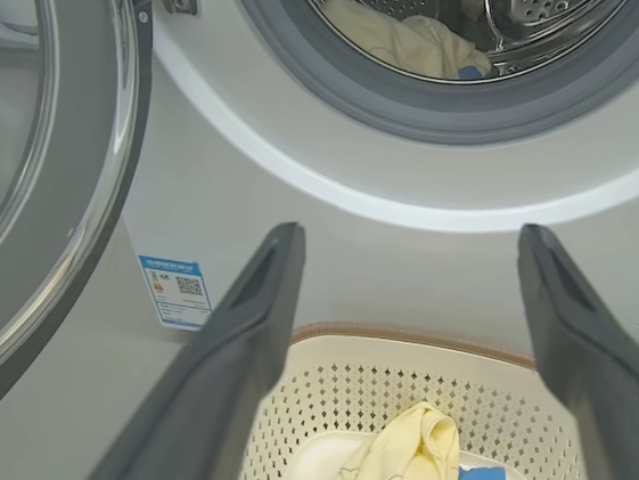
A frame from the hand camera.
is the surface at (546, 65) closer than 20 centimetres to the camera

no

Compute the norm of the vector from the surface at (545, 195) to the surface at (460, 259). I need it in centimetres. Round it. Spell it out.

nine centimetres

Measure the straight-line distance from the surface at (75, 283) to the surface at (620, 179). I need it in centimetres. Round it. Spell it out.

thirty-six centimetres

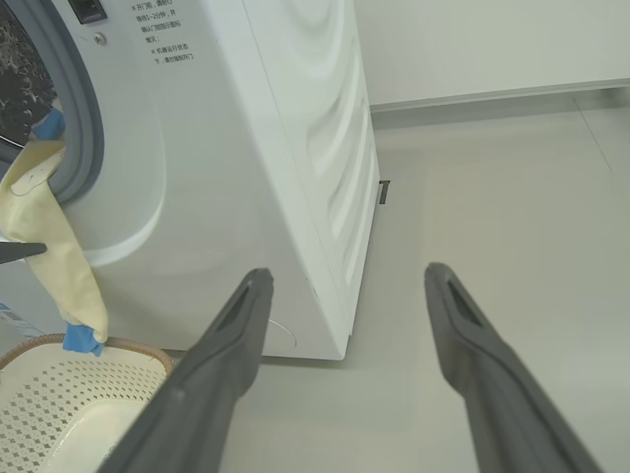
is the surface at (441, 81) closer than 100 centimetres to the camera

yes

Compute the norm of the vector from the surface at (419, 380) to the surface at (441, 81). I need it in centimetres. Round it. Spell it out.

sixty-one centimetres

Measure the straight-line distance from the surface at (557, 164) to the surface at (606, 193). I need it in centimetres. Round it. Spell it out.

eleven centimetres

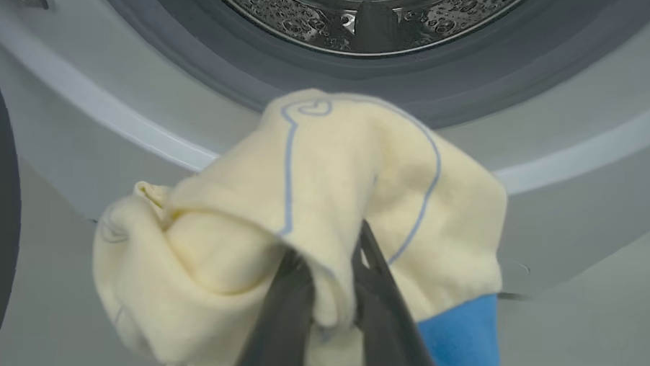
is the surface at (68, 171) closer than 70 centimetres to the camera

yes

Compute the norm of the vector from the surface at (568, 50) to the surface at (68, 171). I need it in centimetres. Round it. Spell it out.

forty centimetres

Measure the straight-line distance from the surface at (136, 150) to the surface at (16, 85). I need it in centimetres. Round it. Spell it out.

nine centimetres

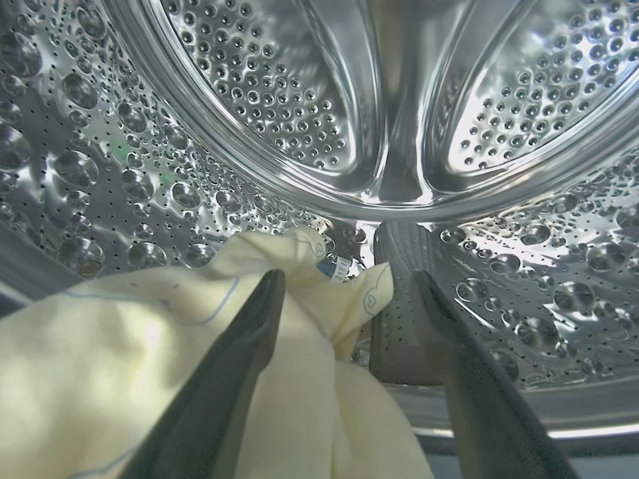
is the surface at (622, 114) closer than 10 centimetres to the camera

no

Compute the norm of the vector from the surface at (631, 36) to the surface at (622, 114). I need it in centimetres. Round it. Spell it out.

six centimetres

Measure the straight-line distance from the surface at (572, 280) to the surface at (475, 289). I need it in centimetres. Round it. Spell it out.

seven centimetres

